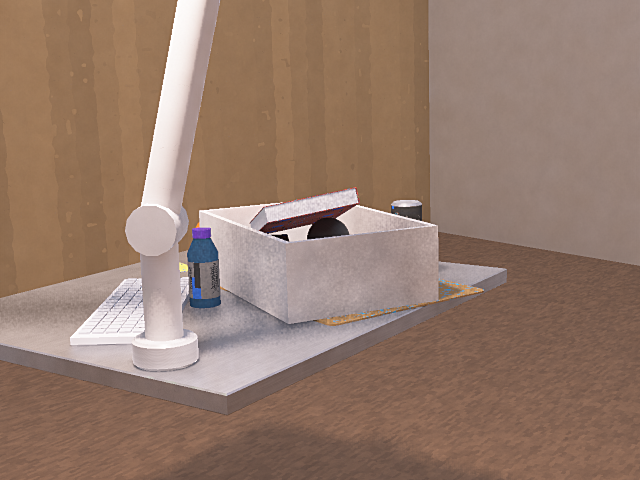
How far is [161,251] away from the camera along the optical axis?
3.950 feet

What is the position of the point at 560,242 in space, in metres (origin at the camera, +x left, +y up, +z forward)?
(-1.322, -0.014, 5.336)

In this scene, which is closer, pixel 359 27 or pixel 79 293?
pixel 79 293

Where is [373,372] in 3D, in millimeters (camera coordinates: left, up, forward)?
(-187, -464, 3401)

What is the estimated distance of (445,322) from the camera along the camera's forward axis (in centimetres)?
401.0

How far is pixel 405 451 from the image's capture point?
106.73 inches

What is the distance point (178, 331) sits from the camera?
124.6 centimetres

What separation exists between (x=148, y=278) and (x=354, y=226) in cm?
59.3

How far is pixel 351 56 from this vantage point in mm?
5574

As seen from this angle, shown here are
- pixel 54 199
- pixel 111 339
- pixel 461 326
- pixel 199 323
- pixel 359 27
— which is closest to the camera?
pixel 111 339

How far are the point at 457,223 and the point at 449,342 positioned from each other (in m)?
2.295

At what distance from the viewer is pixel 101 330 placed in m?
1.364

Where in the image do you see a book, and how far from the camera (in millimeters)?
(304, 211), 1531 millimeters

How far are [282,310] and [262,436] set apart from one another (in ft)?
4.909

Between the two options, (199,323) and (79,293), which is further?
(79,293)

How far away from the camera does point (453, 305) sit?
1.596m

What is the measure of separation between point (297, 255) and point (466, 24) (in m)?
4.530

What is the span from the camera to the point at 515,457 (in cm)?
264.8
